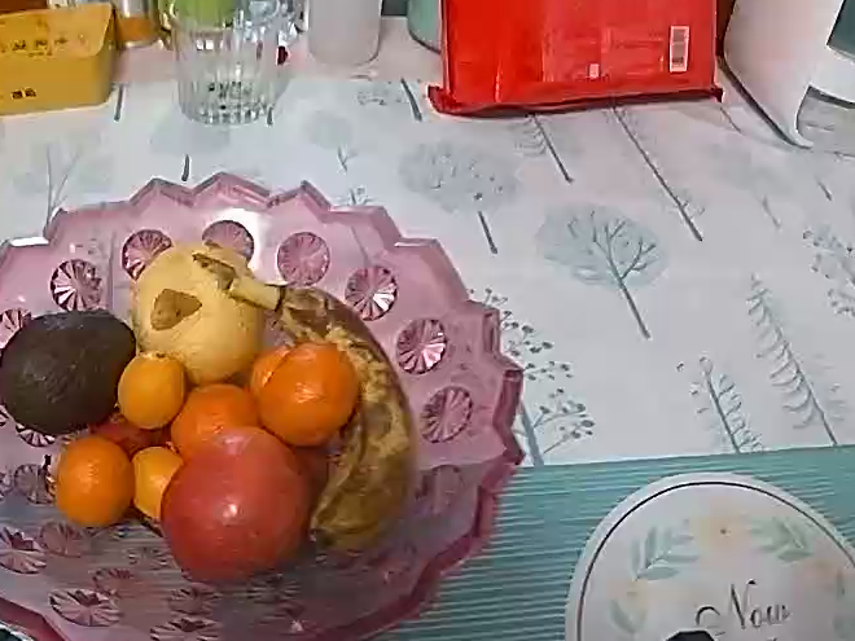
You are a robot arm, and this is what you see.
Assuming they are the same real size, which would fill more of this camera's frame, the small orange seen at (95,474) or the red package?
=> The small orange
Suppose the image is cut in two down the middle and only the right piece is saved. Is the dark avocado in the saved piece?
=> No
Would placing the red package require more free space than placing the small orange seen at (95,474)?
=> Yes
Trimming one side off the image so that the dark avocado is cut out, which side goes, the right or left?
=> Left
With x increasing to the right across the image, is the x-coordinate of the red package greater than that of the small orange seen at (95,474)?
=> Yes
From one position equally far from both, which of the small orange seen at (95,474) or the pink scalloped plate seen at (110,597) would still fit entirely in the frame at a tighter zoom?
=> The small orange
